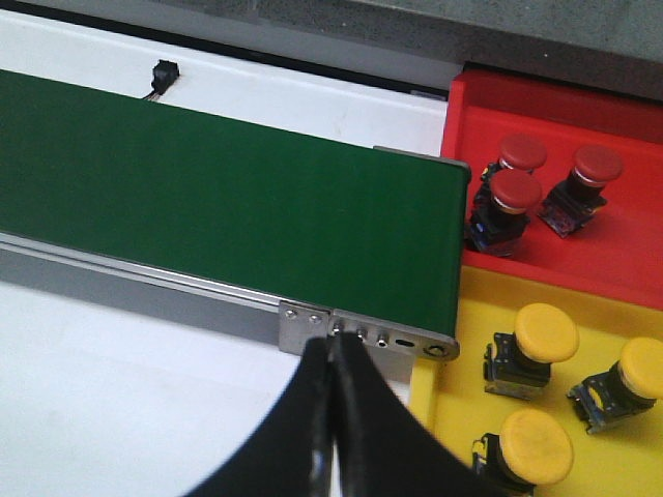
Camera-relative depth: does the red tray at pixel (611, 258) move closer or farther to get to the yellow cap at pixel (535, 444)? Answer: closer
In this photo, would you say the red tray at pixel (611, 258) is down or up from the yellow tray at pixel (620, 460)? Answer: up
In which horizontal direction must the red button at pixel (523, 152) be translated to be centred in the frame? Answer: left
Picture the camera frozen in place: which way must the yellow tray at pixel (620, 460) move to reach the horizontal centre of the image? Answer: left
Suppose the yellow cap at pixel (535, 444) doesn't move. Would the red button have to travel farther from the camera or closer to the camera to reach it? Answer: closer
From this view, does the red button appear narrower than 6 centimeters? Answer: yes
